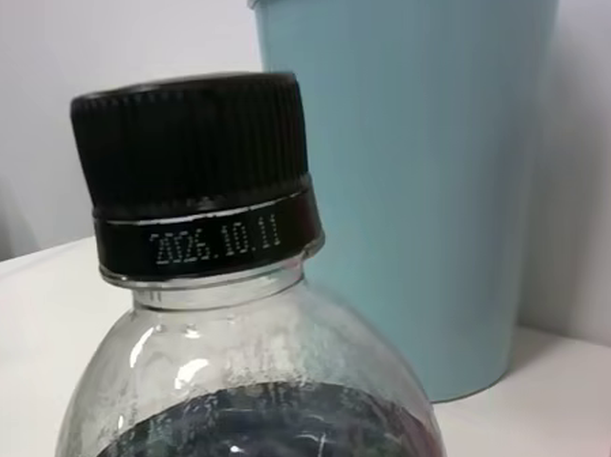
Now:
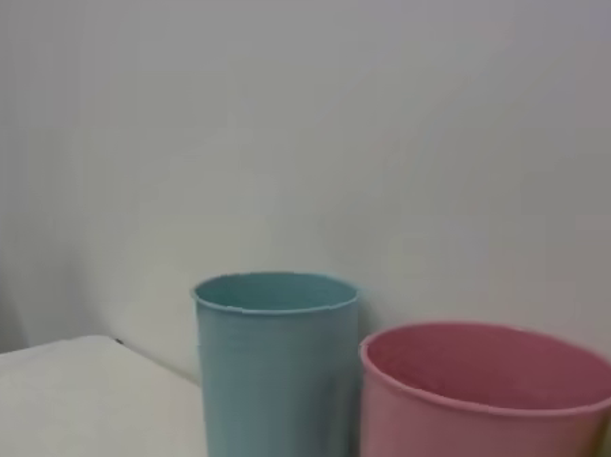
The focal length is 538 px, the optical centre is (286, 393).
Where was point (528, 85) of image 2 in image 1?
out of view
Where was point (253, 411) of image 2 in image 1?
[377, 204]
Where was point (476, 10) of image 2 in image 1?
out of view
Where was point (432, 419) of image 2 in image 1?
out of view
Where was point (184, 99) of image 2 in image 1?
out of view
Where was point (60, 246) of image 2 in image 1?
[53, 130]
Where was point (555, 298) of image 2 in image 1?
out of view
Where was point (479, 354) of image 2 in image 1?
out of view
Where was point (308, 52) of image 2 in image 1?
out of view
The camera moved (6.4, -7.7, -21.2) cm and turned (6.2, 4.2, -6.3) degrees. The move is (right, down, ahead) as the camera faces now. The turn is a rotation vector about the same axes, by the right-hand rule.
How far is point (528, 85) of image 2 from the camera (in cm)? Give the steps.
Match in image 1: out of view, so can't triangulate
Estimated depth ≈ 40.0 cm
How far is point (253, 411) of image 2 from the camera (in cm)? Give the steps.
Match in image 1: (377, 204)
Lens distortion: small
Corrected for the turn = (377, 204) rotated by (-6.2, -4.2, 6.3) degrees = (351, 277)
Disparity in y = 277 − 411 = -134 px
Pixels from centre = 277 − 393 = -116 px
Depth = (focal length × move down − pixels from centre × move ahead) ÷ disparity = (538 × (-7.7) − (-116) × (-21.2)) ÷ (-134) = (-4142.6 − 2459.2) ÷ (-134) = -6601.8 ÷ (-134) = 49.3 cm
